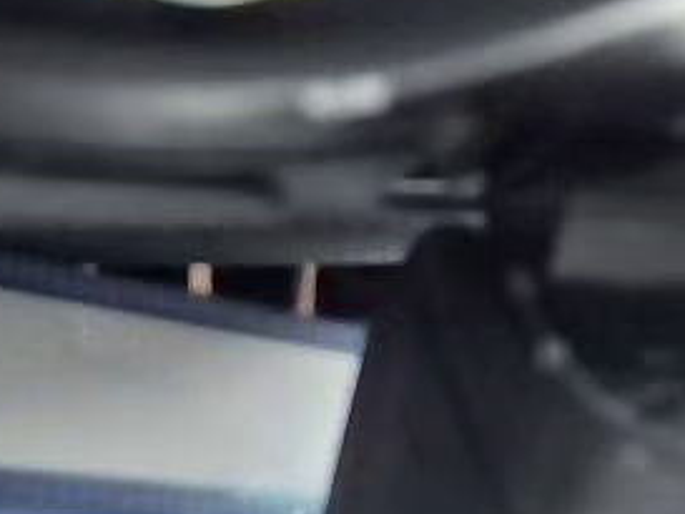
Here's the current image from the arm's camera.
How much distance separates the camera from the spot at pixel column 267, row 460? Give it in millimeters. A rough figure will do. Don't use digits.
Seventy-eight millimetres
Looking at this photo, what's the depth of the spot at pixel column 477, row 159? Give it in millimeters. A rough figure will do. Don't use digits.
Fifty-nine millimetres
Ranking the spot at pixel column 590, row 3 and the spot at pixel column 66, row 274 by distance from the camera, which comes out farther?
The spot at pixel column 66, row 274
